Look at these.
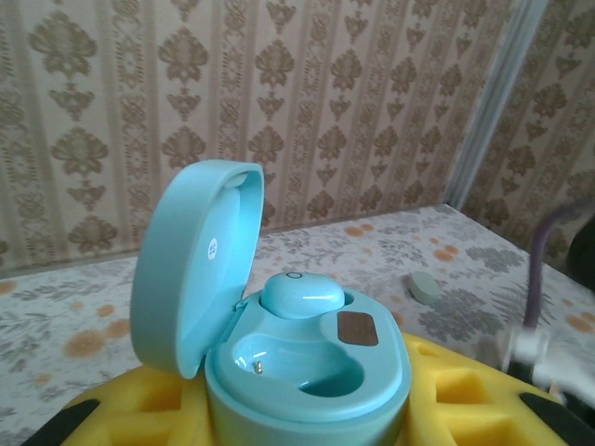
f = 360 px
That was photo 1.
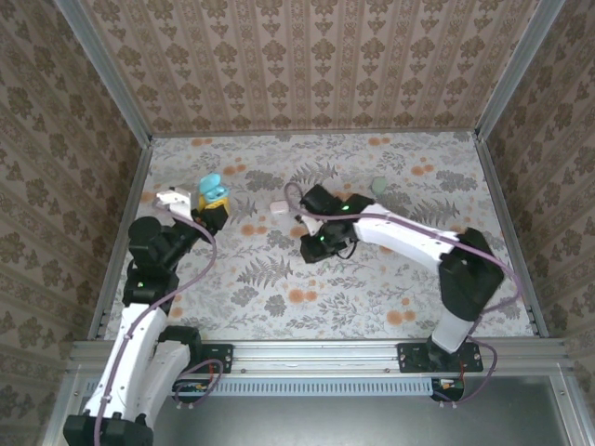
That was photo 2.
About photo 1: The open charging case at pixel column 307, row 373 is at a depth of 6.7 cm.
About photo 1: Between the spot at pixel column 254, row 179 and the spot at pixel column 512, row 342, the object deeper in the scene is the spot at pixel column 512, row 342.
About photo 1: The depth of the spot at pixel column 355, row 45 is 62.4 cm.
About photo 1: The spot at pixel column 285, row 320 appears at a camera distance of 8.1 cm.
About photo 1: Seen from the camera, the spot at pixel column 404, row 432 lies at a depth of 5.9 cm.
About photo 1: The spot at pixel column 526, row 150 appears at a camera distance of 81.4 cm.
